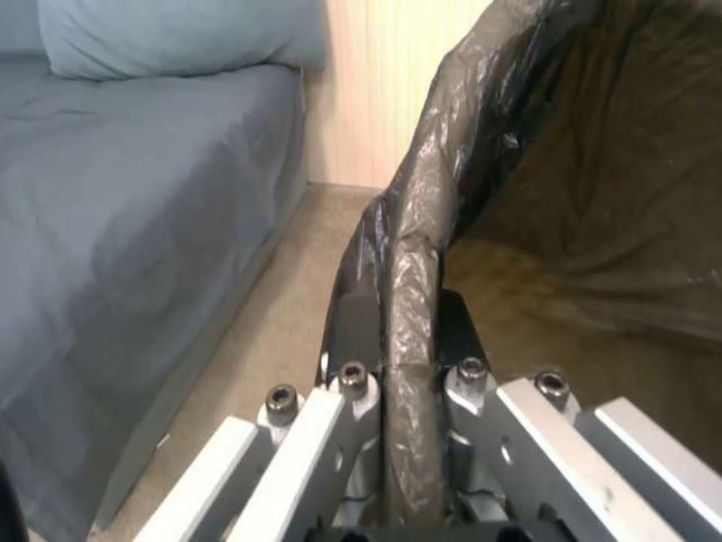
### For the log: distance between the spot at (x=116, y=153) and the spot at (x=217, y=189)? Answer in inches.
6 inches

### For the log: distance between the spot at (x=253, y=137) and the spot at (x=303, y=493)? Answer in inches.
27 inches

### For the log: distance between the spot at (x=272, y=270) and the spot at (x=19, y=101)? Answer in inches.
22 inches

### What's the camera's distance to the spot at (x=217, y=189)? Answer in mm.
609 millimeters

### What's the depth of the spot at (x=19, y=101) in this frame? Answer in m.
0.75 meters

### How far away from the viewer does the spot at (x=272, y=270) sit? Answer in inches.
34 inches

